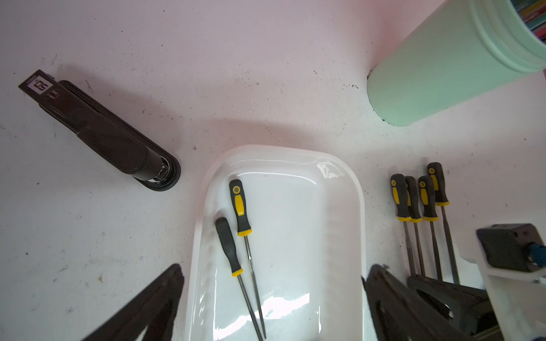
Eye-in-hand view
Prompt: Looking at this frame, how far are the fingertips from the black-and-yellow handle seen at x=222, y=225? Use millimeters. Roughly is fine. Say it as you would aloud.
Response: one hundred thirty-two millimetres

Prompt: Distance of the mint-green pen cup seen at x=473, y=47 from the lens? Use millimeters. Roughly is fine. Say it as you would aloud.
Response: one hundred seventy-two millimetres

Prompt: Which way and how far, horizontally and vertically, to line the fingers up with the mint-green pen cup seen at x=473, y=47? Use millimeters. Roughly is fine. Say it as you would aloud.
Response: right one hundred eighty millimetres, then up one hundred one millimetres

